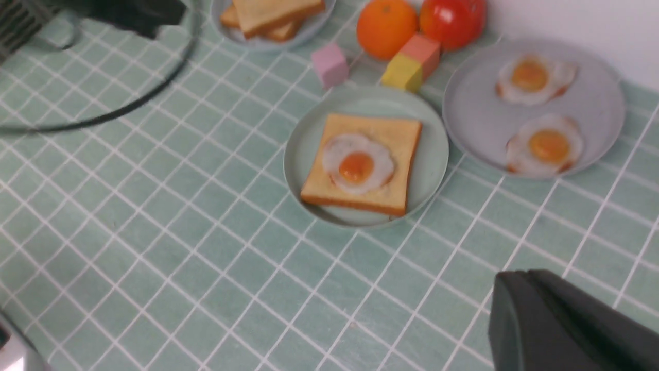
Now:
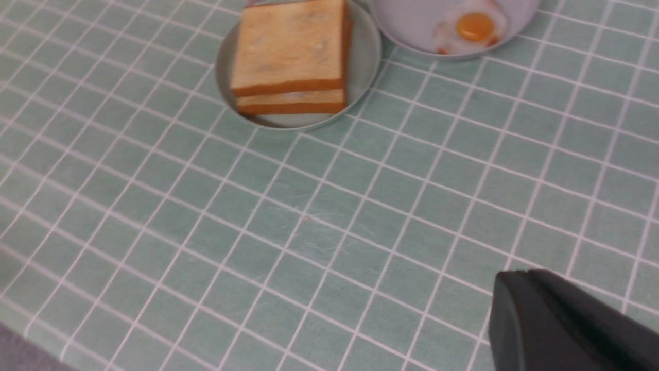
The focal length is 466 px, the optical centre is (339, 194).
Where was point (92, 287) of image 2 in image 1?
[142, 355]
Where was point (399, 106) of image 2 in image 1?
[461, 218]
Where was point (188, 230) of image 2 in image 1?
[238, 314]
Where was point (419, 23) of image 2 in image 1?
[492, 133]
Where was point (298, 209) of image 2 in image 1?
[346, 313]
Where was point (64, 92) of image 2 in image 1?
[143, 151]
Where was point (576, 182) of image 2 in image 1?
hidden
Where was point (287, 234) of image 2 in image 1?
[332, 338]
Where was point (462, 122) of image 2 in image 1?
[525, 248]
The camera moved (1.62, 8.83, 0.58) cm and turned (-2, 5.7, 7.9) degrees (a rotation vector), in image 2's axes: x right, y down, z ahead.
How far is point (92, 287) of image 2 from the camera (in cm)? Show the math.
In image 1: (142, 355)
Lens distortion: small
Without the rotation = (142, 355) rotated by (2, -5.7, -7.9) degrees = (112, 373)
Parallax in y = 373 - 287 = 86 px
Pixels from centre = 373 - 194 = 179 px
Depth = (focal length × move down - pixels from centre × move ahead) / parallax = (466 × 8.83 - 179 × 0.58) / 86 = (4114.78 - 103.82) / 86 = 4010.96 / 86 = 46.6 cm
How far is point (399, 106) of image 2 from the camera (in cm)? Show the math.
In image 1: (461, 218)
Lens distortion: small
Without the rotation = (461, 218) rotated by (2, -5.7, -7.9) degrees = (414, 188)
Parallax in y = 188 - 106 = 82 px
Pixels from centre = 188 - 194 = -6 px
Depth = (focal length × move down - pixels from centre × move ahead) / parallax = (466 × 8.83 - (-6) × 0.58) / 82 = (4114.78 - (-3.48)) / 82 = 4118.26 / 82 = 50.2 cm
